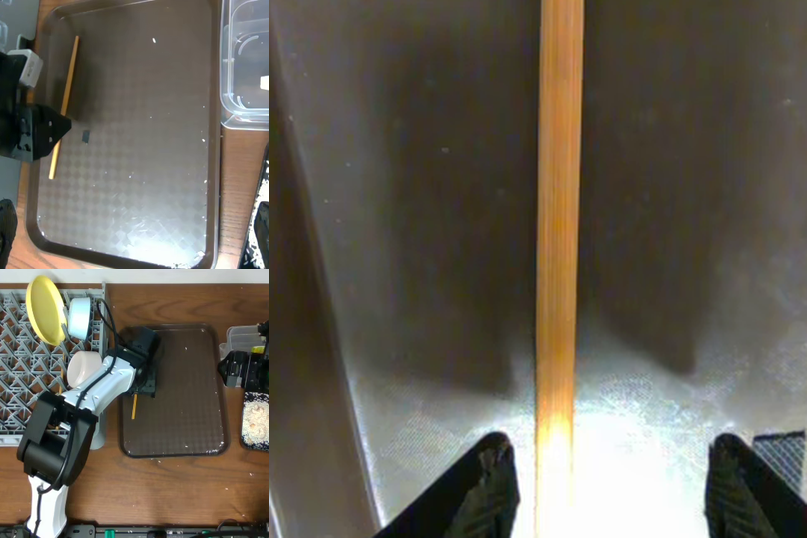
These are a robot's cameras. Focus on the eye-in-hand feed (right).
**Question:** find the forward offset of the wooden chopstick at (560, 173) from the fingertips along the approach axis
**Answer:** 1 inch

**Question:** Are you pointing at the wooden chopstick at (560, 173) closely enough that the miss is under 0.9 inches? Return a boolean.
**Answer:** False

